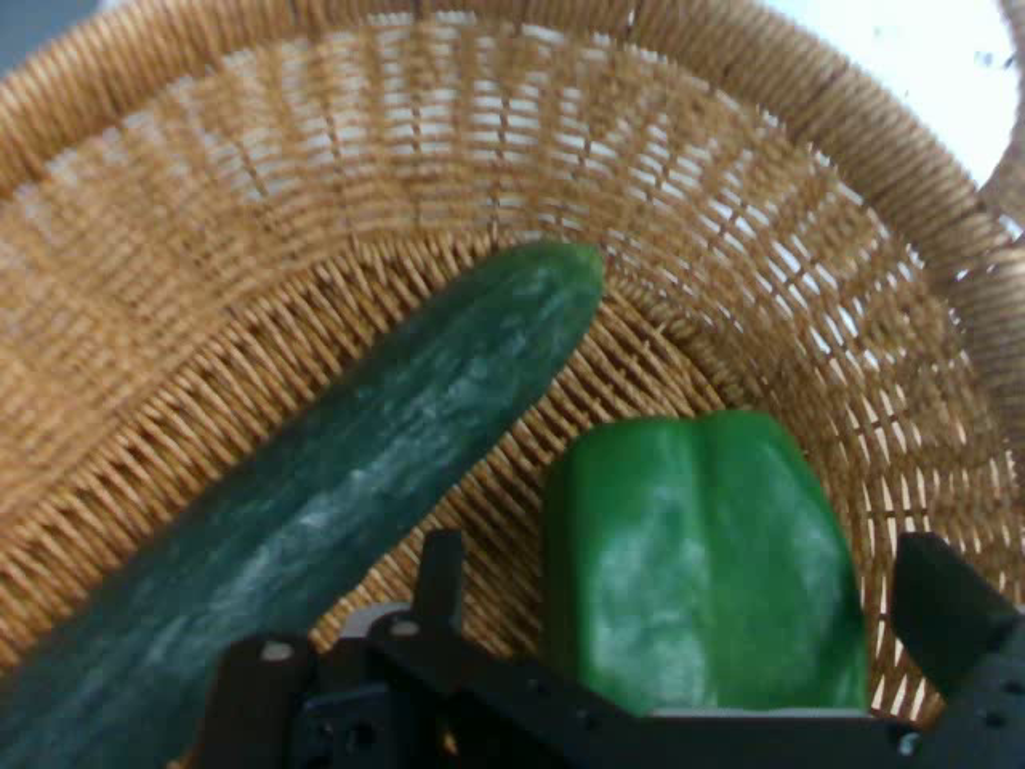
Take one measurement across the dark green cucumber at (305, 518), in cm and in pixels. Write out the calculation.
Actual span ~ 3.6 cm
Edges: (248, 458), (362, 577)
Span in pixels = sqrt((362 - 248)**2 + (577 - 458)**2) = 165 px
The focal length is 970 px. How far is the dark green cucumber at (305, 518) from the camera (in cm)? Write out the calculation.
Depth = focal length * actual span / span in pixels = 970 * 3.6 / 165 = 21.2 cm
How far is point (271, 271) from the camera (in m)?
0.269
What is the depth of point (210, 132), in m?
0.246
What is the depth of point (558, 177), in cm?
27.0
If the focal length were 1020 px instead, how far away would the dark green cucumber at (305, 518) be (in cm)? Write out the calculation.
Depth = focal length * actual span / span in pixels = 1020 * 3.6 / 165 = 22.3 cm
